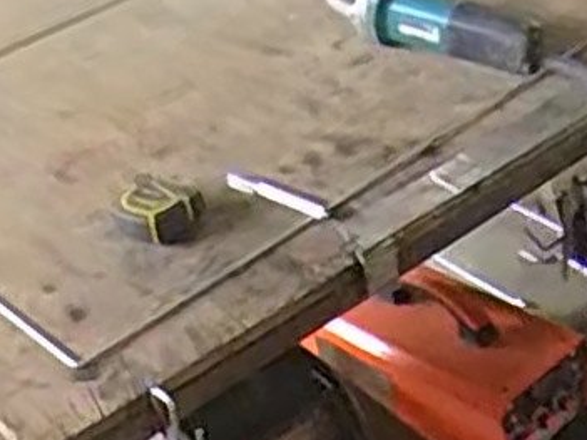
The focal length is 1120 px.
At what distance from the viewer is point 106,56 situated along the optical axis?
1.479 metres

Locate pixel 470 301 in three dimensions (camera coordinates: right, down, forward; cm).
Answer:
(25.0, 11.5, 156.6)

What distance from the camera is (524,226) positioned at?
194.6 cm

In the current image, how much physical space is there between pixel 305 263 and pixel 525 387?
486mm

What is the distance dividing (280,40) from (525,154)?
1.365ft

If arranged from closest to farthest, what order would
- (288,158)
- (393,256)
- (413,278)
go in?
1. (393,256)
2. (288,158)
3. (413,278)

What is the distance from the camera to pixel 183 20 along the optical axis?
1503 mm

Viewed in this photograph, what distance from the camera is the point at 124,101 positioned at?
1.381m

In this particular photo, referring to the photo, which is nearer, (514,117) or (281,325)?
(281,325)

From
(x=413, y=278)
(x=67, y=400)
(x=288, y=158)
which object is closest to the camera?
(x=67, y=400)

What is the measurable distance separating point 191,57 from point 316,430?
0.524 meters

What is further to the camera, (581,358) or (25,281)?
(581,358)

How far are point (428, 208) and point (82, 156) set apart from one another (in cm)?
37.6

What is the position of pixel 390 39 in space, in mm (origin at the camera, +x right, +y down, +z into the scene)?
(117, -216, 1361)

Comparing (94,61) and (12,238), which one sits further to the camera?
(94,61)

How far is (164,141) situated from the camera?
48.12 inches

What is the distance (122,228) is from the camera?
3.634ft

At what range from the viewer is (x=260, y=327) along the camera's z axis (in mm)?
988

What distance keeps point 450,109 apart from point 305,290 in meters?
0.333

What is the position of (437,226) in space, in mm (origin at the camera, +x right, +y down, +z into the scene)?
(141, 6, 1098)

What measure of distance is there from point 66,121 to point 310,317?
0.434 m

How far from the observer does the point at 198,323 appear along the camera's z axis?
0.994m

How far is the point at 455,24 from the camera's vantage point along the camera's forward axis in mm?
1258
